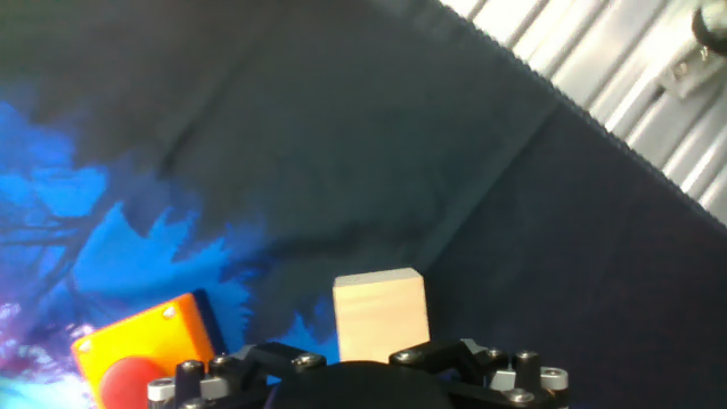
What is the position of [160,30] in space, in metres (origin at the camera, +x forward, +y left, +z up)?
(0.356, 0.140, 0.120)

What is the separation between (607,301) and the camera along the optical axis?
0.368 metres

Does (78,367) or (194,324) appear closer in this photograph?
(194,324)

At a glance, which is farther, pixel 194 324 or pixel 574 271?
pixel 574 271

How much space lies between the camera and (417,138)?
0.362 m

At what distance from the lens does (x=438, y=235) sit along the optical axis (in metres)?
0.364

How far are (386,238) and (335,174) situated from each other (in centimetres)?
5.8

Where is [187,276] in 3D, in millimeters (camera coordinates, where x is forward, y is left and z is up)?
(360, 122, -50)

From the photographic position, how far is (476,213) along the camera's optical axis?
36.4 cm

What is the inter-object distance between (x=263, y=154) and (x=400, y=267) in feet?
0.409

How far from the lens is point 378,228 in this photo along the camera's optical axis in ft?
1.190

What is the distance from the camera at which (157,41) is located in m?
0.356

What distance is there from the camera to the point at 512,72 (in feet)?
1.188

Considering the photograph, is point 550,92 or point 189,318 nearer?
point 189,318

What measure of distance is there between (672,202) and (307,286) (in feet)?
0.876

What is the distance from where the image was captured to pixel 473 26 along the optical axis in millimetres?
361

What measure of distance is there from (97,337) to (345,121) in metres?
0.210

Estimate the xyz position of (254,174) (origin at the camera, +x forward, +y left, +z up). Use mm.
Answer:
(360, 76, 21)

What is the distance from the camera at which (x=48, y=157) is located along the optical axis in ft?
1.169

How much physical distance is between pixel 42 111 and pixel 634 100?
41.3 cm
